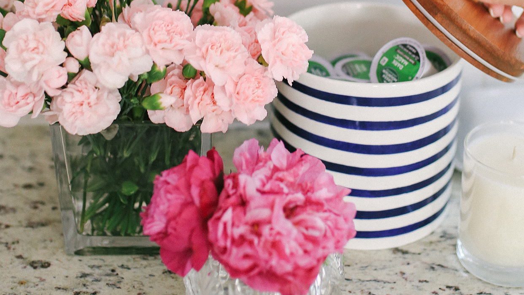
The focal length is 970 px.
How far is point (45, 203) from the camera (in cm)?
79.9
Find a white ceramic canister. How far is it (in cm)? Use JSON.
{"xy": [374, 124], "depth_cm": 70.9}
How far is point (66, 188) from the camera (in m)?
0.724
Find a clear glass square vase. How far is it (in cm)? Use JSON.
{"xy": [114, 182], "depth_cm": 71.6}
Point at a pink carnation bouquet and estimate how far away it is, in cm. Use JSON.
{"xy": [251, 217], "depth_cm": 60.3}
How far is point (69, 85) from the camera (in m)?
0.641
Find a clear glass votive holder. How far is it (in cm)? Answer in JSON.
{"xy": [512, 202], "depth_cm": 70.5}
